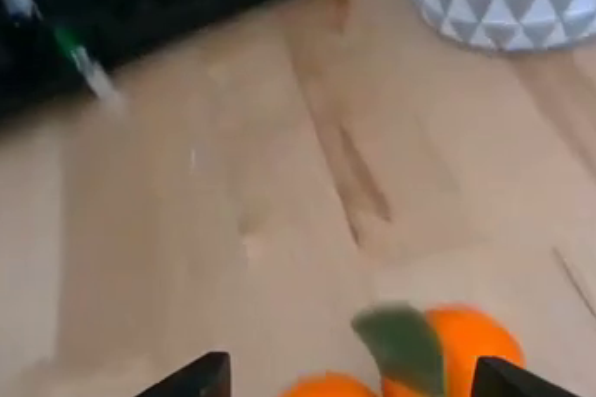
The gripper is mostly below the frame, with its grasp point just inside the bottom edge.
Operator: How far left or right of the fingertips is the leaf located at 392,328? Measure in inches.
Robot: Right by 0.7 in.
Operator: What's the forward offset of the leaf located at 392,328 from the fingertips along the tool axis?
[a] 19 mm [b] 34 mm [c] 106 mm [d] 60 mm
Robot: d
